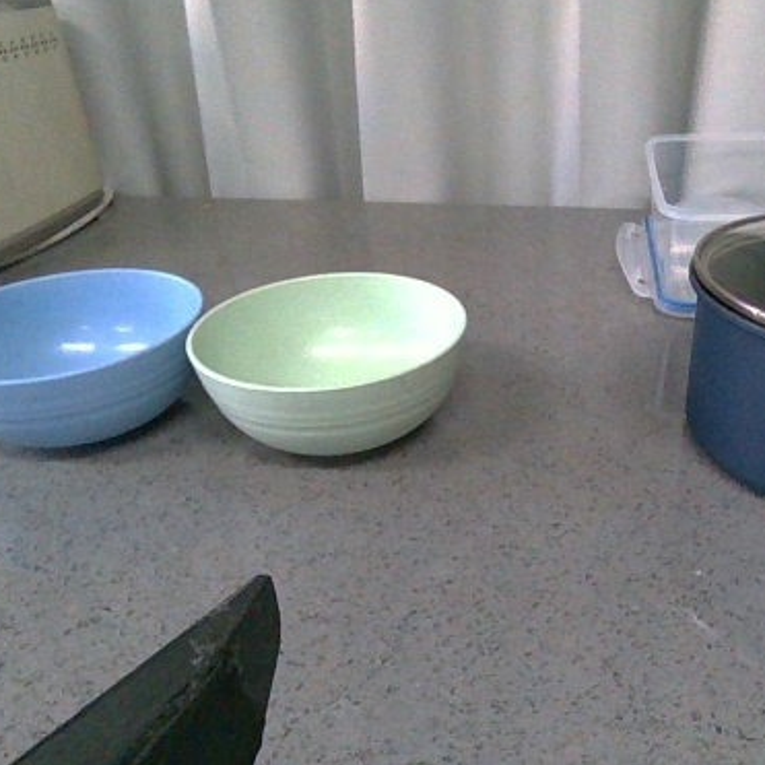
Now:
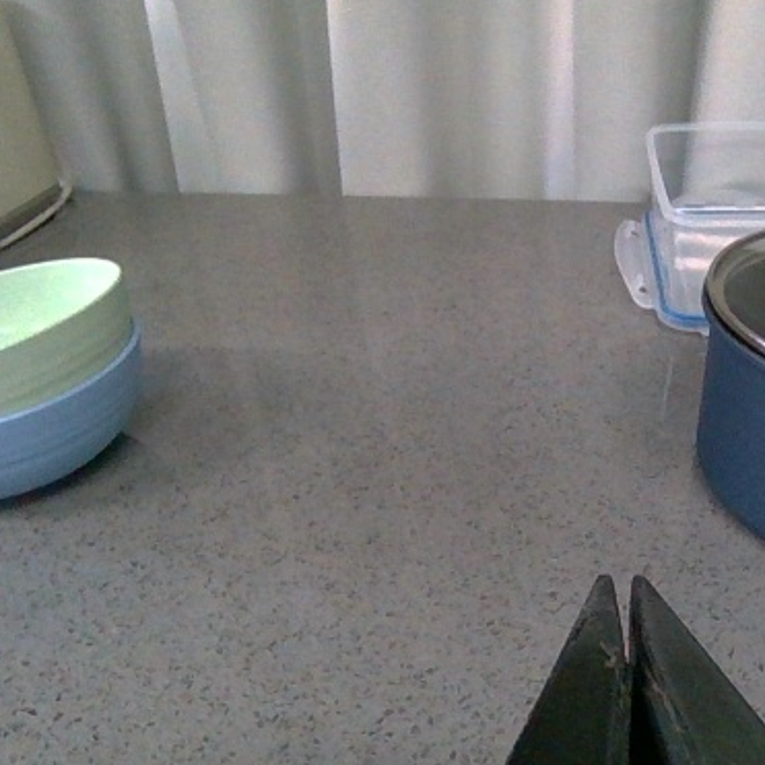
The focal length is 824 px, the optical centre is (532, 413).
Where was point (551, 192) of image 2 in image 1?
[558, 199]
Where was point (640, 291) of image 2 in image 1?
[638, 283]
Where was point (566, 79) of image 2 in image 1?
[572, 94]
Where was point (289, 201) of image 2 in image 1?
[315, 205]
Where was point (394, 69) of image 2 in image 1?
[414, 84]
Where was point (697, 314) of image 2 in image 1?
[690, 300]
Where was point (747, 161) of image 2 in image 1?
[740, 170]
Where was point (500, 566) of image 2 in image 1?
[510, 502]
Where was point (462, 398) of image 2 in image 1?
[476, 371]
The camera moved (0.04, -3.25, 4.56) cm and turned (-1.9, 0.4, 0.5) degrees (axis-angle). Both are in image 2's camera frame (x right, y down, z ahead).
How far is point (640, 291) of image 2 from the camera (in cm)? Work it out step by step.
Match in image 1: (638, 283)
Lens distortion: small
Without the rotation = (638, 283) rotated by (1.9, -0.4, -0.5) degrees = (631, 254)
Shift in y = 254 - 291 = -37 px
Pixels from centre = 254 - 413 = -159 px
Depth = (focal length * move down - pixels from centre * move ahead) / shift = (824 * (-3.25) - (-159) * 4.56) / (-37) = (-2678 - (-725.04)) / (-37) = -1952.96 / (-37) = 52.8 cm
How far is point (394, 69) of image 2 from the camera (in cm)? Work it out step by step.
Match in image 1: (414, 84)
Lens distortion: small
Without the rotation = (414, 84) rotated by (1.9, -0.4, -0.5) degrees = (403, 53)
Shift in y = 53 - 69 = -16 px
Pixels from centre = 53 - 413 = -360 px
Depth = (focal length * move down - pixels from centre * move ahead) / shift = (824 * (-3.25) - (-360) * 4.56) / (-16) = (-2678 - (-1641.6)) / (-16) = -1036.4 / (-16) = 64.8 cm
